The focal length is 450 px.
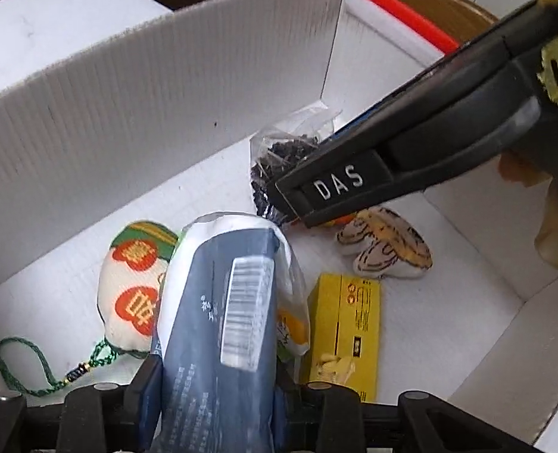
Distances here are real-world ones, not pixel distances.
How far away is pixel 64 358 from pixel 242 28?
0.19 meters

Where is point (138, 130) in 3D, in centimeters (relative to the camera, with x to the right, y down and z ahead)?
(-7.1, -5.0, 21.9)

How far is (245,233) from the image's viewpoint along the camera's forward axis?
14.0 centimetres

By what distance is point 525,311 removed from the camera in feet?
0.78

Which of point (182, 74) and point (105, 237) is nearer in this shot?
point (182, 74)

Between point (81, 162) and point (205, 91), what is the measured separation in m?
0.08

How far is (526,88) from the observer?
0.08 m

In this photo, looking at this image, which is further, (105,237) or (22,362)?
(105,237)

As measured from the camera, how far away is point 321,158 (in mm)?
117

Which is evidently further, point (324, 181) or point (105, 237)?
point (105, 237)

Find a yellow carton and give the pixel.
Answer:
(344,333)

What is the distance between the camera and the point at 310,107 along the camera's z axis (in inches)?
12.34

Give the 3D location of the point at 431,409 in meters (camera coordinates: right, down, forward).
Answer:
(0.035, 0.040, 0.090)

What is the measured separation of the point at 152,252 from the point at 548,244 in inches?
6.32

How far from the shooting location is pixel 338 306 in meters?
0.20

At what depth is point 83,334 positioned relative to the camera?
0.21 metres

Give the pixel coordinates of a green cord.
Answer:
(105,353)

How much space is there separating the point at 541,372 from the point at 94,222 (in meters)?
0.24

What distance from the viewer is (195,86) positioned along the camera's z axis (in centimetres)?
22.6

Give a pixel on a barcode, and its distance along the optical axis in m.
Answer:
[248,313], 0.125 m
